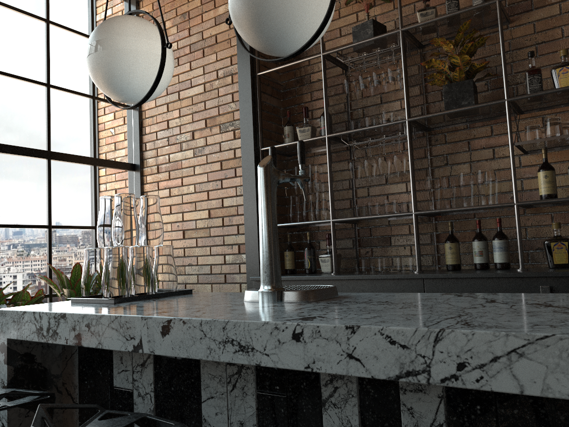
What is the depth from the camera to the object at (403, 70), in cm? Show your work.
Edges: (403, 53), (405, 93)
Real size parallel to the image plane ≈ 26.6 cm
Size in pixels = √((405 − 403)² + (93 − 53)²) = 40 px
Focal length ≈ 490 px
Depth = focal length × real size ÷ size in pixels = 490 × 26.6 ÷ 40 = 325.9 cm
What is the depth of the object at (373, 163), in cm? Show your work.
Edges: (369, 138), (376, 176)
Real size parallel to the image plane ≈ 25.0 cm
Size in pixels = √((376 − 369)² + (176 − 138)²) = 39 px
Depth = focal length × real size ÷ size in pixels = 490 × 25.0 ÷ 39 = 314.1 cm
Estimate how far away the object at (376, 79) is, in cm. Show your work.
Edges: (376, 66), (377, 94)
Real size parallel to the image plane ≈ 19.0 cm
Size in pixels = √((377 − 376)² + (94 − 66)²) = 28 px
Depth = focal length × real size ÷ size in pixels = 490 × 19.0 ÷ 28 = 332.5 cm
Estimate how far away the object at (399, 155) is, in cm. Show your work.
Edges: (398, 133), (405, 173)
Real size parallel to the image plane ≈ 25.1 cm
Size in pixels = √((405 − 398)² + (173 − 133)²) = 41 px
Depth = focal length × real size ÷ size in pixels = 490 × 25.1 ÷ 41 = 300.0 cm
